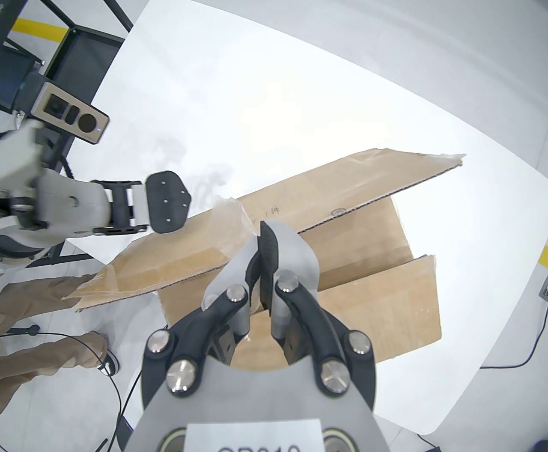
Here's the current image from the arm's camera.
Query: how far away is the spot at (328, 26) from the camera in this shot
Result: 923 mm
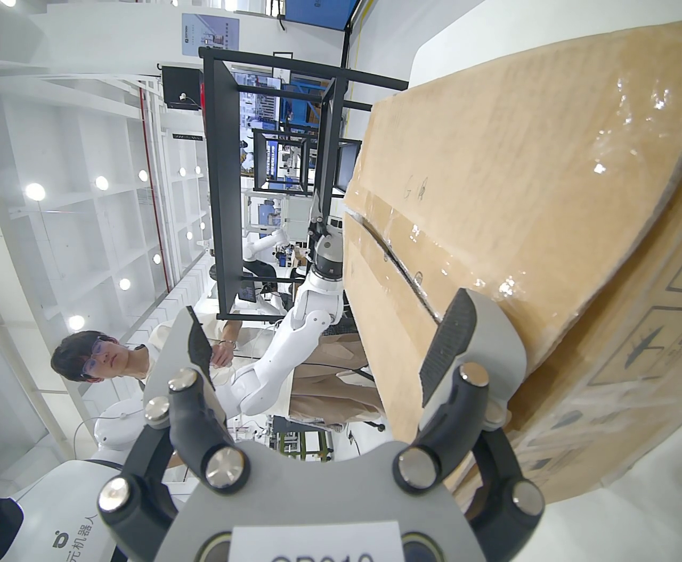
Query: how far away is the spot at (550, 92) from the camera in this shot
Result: 76 mm
